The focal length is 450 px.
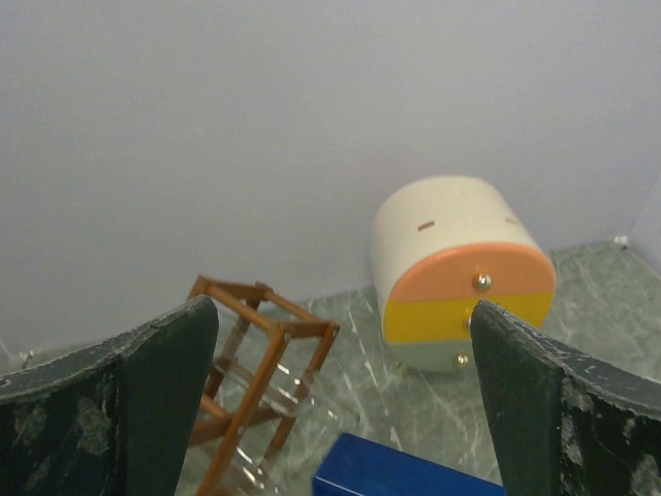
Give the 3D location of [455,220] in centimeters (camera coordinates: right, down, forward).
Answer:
(15.9, -3.5, 55.4)

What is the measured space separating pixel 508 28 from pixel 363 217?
0.346 meters

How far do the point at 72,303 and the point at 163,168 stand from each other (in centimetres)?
27.5

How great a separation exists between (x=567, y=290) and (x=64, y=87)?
0.837 metres

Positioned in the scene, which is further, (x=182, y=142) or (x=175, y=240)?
(x=175, y=240)

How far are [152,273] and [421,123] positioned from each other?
18.59 inches

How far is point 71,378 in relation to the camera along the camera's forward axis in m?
0.079

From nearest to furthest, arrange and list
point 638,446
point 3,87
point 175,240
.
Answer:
point 638,446, point 3,87, point 175,240

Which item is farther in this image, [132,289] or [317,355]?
[132,289]

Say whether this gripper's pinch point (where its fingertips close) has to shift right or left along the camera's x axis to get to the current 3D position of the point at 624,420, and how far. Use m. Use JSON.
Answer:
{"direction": "right", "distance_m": 0.038}

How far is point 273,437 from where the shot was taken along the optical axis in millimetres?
535

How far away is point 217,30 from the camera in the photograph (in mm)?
530

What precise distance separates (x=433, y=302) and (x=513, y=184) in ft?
1.112

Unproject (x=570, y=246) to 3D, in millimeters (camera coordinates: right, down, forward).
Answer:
(504, -4, 899)

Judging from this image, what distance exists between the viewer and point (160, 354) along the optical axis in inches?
4.18

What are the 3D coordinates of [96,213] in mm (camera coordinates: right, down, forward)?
(-320, -48, 633)

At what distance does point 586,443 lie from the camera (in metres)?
0.072

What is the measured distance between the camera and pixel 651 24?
63.7 cm

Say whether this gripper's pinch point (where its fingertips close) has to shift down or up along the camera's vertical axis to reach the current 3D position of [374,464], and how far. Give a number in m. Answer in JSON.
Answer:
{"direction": "down", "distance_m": 0.167}

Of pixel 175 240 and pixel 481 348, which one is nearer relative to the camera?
pixel 481 348

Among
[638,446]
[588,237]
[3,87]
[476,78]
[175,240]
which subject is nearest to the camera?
[638,446]

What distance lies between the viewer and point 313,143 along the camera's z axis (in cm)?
63.9

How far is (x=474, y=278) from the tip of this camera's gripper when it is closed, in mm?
419

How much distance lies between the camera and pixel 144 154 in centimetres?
59.8

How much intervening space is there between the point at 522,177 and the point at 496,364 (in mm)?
721

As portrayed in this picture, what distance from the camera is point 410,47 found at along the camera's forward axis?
0.586 metres

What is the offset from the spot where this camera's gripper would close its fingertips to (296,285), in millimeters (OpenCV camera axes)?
(-62, 48, 641)
